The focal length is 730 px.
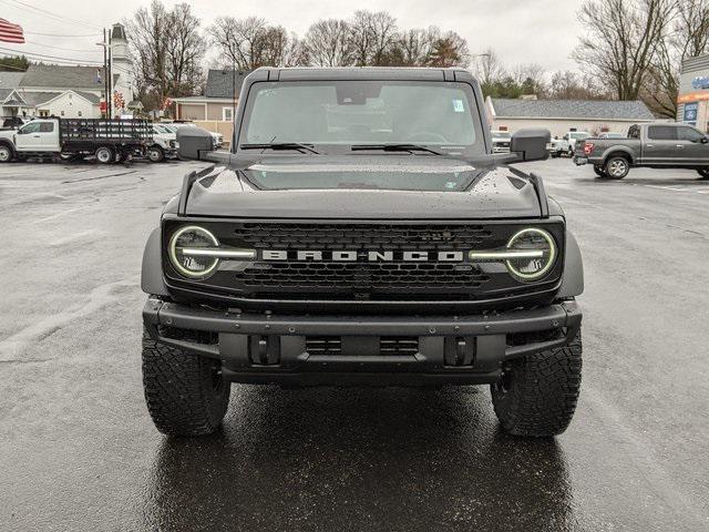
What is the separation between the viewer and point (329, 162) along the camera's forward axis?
13.2 ft

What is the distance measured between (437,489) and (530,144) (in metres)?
2.35

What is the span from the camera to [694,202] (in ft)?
59.1

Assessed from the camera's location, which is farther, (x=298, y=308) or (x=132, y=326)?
(x=132, y=326)

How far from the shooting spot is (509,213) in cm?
309

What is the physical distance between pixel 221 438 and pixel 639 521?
77.6 inches

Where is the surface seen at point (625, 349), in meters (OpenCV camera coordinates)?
(2.00, 0.62, 5.41)

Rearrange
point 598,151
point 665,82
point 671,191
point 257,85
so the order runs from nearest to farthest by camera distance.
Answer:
point 257,85 → point 671,191 → point 598,151 → point 665,82

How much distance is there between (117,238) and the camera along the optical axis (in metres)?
10.8

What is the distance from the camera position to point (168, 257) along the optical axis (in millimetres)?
3115

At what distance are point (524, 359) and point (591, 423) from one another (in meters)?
0.94

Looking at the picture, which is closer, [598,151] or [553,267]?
[553,267]

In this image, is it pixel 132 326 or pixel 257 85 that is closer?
pixel 257 85

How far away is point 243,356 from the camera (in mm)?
2980

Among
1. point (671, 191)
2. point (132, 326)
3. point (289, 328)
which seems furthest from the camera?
point (671, 191)

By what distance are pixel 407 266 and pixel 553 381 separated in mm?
922

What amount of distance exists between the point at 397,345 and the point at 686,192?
67.5 feet

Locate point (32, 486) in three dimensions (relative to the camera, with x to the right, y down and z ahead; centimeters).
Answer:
(-141, 96, 320)

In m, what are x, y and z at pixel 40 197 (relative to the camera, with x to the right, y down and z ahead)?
(-7.37, -1.60, 17.17)

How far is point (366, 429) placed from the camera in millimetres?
3832

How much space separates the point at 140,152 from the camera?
34.1 m

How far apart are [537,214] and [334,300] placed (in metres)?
0.95

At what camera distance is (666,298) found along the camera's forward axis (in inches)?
284
